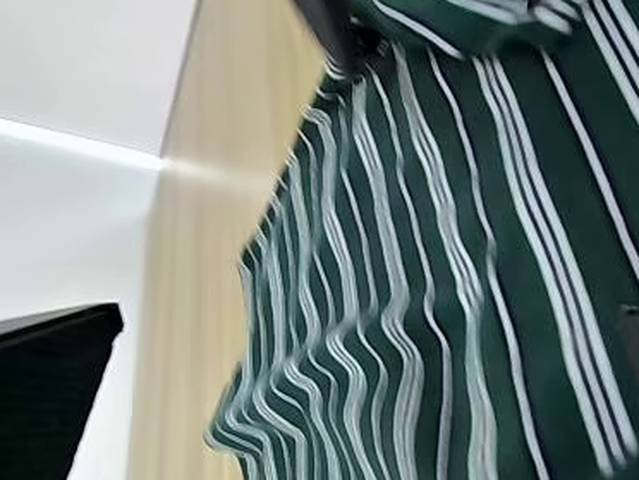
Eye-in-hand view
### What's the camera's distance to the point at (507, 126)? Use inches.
Somewhere near 6.1 inches.

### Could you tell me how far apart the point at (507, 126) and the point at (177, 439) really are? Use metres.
My estimate is 0.421 metres.

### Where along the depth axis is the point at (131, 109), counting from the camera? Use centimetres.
That's 90.9 centimetres.

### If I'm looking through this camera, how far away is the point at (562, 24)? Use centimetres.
The depth is 14.0 centimetres.

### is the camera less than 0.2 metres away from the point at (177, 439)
no

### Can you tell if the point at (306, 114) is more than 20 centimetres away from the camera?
yes

